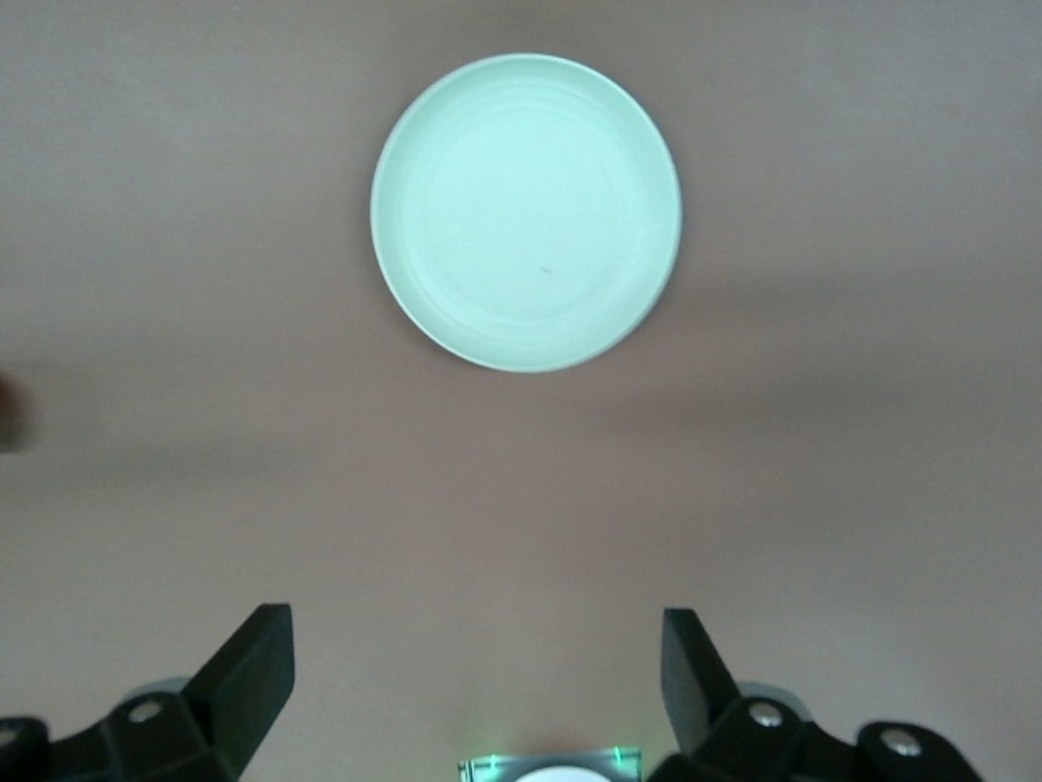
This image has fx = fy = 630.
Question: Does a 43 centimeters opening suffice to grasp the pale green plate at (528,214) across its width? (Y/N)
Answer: Y

